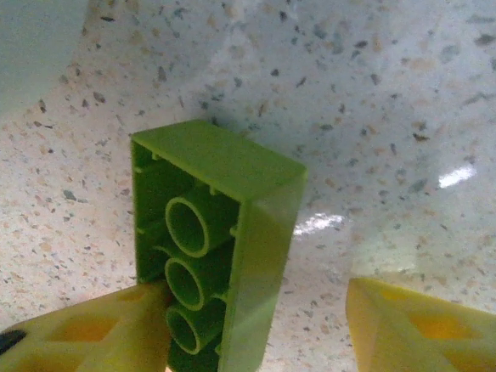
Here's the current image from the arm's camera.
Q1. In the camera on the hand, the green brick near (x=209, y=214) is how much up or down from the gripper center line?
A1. You need 3.8 cm up.

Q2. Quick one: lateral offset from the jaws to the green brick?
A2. For the green brick: 1.0 cm left.

